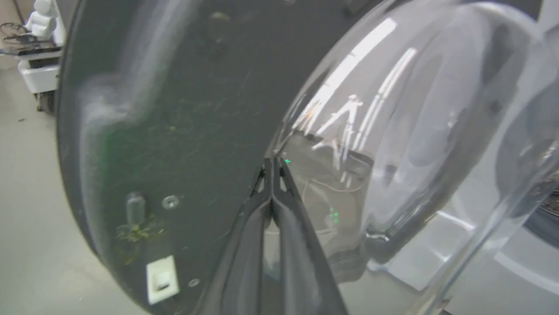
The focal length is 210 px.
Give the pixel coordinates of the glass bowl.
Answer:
[415, 110]

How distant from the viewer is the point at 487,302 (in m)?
0.417

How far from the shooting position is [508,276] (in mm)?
381
